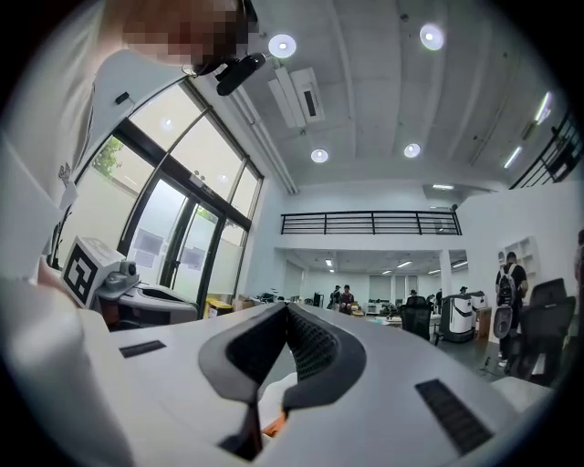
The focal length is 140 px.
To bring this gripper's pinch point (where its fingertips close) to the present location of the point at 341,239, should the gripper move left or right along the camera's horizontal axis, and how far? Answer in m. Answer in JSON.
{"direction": "right", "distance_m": 1.542}

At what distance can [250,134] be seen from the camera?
3203 millimetres

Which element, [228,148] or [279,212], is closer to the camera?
[228,148]

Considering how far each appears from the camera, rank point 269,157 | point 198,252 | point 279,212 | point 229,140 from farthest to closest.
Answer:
point 279,212 → point 269,157 → point 229,140 → point 198,252

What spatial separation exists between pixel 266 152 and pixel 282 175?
99.4 cm

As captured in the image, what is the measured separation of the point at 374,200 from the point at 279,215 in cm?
337.1

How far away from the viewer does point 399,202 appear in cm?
384.9

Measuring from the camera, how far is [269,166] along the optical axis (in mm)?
4183

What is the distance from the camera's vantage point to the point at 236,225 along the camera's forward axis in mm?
3481

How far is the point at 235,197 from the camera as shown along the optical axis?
347.3cm

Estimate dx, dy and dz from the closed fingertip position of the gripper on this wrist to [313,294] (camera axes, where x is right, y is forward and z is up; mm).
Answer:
(1417, 7740, -3464)

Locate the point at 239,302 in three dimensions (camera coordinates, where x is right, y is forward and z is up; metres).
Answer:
(-1.070, 2.679, -1.423)

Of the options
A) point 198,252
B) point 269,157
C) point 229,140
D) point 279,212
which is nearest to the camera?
point 198,252

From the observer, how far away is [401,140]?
11.739 feet

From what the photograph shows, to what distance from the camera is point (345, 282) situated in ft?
24.881

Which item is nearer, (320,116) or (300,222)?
(320,116)

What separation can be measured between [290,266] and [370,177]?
5158mm

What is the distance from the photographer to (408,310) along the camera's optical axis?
1547 mm

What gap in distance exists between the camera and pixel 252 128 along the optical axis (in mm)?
3088

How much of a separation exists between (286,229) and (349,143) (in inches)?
154.23

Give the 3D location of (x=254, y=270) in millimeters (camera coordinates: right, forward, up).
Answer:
(-964, 3602, -943)

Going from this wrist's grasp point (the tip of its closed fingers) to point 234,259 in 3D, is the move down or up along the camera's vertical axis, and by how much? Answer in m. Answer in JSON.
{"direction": "down", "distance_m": 0.561}

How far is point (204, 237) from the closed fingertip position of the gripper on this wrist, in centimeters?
295.5

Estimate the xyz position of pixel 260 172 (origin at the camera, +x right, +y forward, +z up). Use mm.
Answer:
(-965, 4261, 2064)

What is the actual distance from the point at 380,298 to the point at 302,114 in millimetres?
9154

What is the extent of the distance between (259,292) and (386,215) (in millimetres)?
4577

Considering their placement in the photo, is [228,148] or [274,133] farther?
[274,133]
